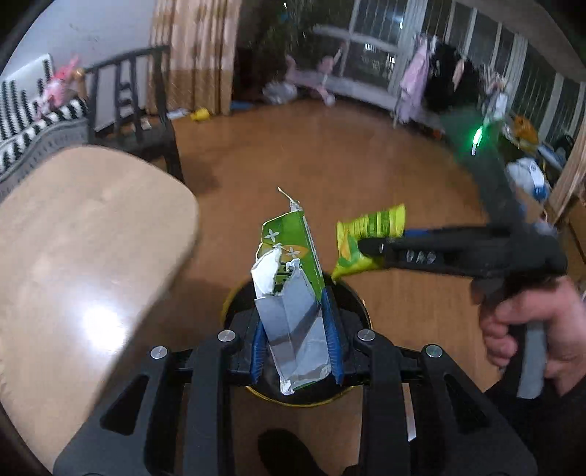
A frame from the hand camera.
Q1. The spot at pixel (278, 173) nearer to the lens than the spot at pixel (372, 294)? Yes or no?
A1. no

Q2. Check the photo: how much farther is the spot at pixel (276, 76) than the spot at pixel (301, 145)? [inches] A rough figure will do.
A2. Roughly 23 inches farther from the camera.

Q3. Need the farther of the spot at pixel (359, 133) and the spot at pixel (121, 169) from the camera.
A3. The spot at pixel (359, 133), it's more distant.

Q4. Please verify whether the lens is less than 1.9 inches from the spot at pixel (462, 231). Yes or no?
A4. no

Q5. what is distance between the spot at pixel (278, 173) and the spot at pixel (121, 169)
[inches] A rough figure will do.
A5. Just about 33 inches.

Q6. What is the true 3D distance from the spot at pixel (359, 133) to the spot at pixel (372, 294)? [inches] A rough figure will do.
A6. Approximately 56 inches.

